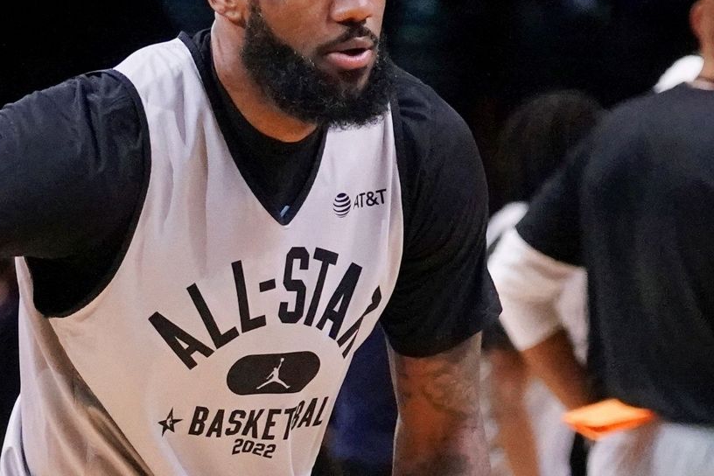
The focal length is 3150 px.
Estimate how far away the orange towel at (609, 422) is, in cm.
670.3
